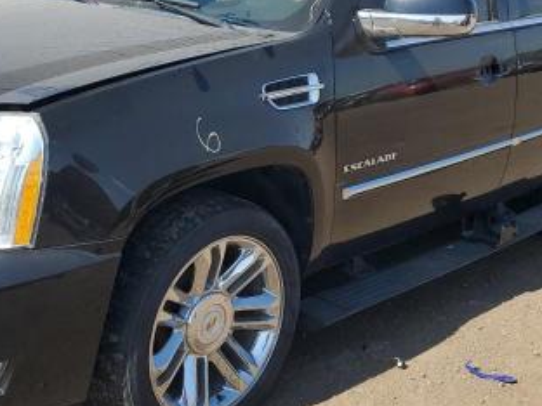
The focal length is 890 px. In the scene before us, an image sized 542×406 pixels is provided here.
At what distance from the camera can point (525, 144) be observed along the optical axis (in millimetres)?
4456

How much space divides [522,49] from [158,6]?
5.79ft

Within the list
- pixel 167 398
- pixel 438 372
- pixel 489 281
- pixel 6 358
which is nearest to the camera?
pixel 6 358

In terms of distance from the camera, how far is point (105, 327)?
8.96 feet

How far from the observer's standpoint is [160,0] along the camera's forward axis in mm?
3579

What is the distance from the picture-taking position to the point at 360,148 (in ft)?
11.3

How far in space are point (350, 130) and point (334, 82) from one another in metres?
0.21

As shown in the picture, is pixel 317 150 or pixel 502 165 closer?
pixel 317 150

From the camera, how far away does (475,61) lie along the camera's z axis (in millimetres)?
3951

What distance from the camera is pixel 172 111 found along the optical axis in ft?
8.93

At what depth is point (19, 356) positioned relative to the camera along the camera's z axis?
249 cm

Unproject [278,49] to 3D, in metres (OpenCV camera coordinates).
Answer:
(0.03, -0.54, 3.10)

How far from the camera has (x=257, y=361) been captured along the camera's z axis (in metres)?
3.27

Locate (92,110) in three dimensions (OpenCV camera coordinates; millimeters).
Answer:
(-517, -269, 2538)

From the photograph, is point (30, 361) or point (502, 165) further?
point (502, 165)

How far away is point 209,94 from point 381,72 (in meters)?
0.90

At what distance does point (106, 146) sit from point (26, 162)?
0.80ft

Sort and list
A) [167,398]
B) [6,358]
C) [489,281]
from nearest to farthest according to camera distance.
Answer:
1. [6,358]
2. [167,398]
3. [489,281]

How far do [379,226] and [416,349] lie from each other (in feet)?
1.98

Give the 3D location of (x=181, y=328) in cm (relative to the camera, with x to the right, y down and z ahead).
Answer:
(-30, 42, 297)

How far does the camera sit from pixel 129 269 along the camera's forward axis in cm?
275

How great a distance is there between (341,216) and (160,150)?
1.03 metres

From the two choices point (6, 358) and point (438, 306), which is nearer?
point (6, 358)
